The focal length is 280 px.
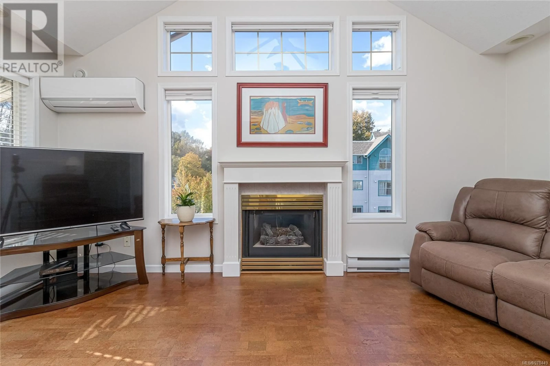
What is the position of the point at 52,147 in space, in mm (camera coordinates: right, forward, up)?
(-2252, 2787, 360)

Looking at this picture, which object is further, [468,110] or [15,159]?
[468,110]

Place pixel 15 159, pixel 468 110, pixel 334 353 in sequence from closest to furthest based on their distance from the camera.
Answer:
pixel 334 353 < pixel 15 159 < pixel 468 110

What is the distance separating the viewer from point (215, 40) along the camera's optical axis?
123 inches

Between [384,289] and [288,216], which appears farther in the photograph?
[288,216]

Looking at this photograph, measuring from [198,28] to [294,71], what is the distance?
124cm

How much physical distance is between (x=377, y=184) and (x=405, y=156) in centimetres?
44

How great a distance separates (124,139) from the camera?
3125 mm

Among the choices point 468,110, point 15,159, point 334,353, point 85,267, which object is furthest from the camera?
point 468,110

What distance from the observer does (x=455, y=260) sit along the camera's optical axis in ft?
7.10

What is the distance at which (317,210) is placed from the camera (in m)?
3.18

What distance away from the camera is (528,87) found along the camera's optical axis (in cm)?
289

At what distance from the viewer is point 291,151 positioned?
124 inches

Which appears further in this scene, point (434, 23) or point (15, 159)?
point (434, 23)

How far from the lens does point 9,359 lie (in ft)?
5.40

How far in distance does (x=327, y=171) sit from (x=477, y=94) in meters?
1.96

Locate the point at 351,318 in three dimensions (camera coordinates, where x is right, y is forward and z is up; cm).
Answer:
(58, 209, -103)

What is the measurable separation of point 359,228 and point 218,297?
173 centimetres

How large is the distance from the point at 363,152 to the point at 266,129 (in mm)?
1188

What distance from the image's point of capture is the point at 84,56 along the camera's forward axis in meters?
3.09

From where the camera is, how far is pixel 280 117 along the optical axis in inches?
123

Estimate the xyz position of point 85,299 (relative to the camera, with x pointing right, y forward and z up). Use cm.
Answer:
(-165, 240, -102)

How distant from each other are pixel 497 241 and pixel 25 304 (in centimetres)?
401
